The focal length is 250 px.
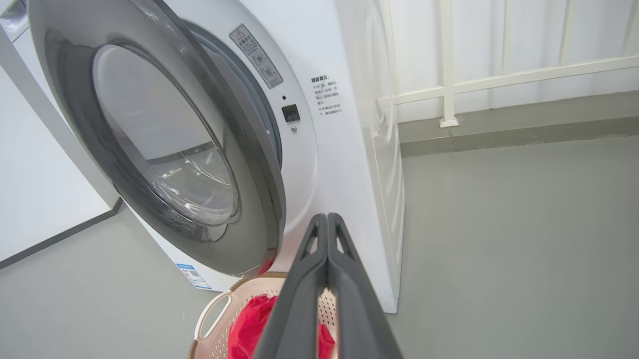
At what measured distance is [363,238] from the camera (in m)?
0.423

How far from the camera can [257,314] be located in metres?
0.430

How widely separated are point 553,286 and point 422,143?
29.41 inches

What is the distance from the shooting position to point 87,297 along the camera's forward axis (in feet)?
2.972

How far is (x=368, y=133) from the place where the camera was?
0.360 meters

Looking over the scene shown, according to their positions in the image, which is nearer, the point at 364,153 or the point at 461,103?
the point at 364,153

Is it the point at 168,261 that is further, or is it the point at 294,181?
the point at 168,261

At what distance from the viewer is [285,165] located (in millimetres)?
414

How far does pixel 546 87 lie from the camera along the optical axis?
1.070 m

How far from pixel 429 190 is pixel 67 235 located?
2156 mm

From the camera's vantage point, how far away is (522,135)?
0.976 meters

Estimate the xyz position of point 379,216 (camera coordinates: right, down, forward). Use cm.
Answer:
(9.4, 5.8, 39.7)

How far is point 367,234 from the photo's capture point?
0.415 metres

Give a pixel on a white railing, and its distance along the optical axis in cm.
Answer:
(446, 58), 107.7 cm

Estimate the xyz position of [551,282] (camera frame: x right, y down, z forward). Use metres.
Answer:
(0.485, 0.215, 0.497)

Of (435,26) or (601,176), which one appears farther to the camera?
(435,26)

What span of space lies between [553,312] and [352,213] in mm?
442

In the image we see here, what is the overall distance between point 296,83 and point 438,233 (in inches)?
23.39
